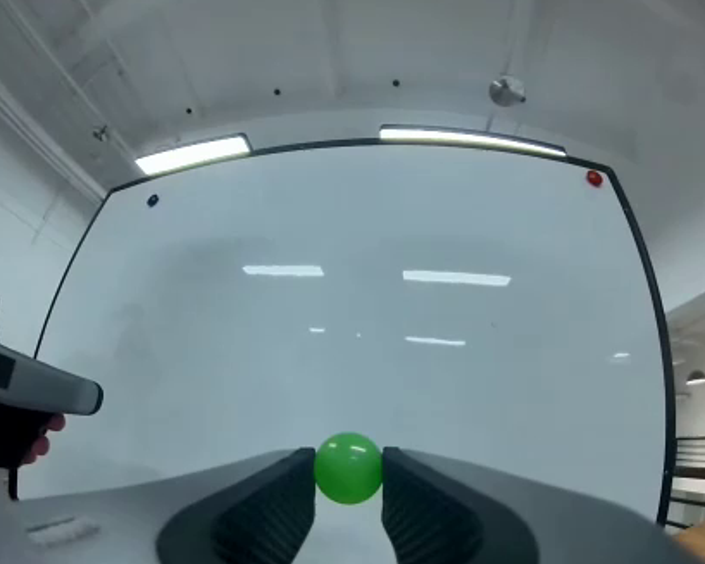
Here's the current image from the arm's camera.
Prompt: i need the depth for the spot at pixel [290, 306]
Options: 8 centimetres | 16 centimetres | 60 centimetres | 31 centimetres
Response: 31 centimetres

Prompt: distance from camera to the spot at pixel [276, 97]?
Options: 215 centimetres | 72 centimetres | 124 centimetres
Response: 215 centimetres

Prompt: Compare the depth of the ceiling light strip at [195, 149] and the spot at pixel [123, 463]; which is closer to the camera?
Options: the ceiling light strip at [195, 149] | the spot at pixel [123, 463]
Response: the spot at pixel [123, 463]

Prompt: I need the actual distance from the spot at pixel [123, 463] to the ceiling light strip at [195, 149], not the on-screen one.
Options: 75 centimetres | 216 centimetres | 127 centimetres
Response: 216 centimetres

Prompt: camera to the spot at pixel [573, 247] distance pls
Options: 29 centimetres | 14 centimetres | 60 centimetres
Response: 29 centimetres

